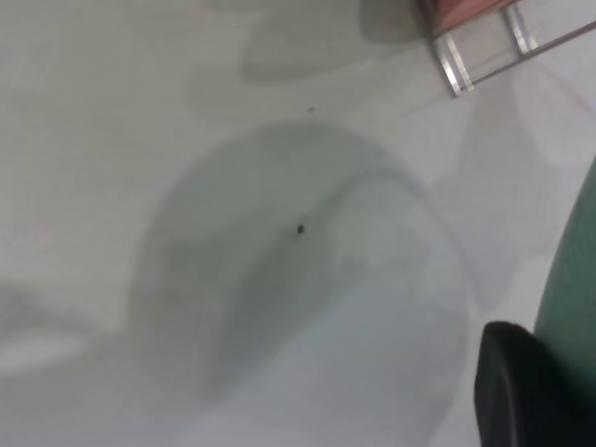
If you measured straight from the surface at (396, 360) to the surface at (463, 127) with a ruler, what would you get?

5.9 inches

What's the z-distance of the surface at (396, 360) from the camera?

12.4 inches

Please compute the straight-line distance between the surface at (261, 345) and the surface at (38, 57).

6.1 inches

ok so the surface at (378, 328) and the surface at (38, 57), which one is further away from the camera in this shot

the surface at (378, 328)

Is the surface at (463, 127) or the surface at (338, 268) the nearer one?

the surface at (338, 268)

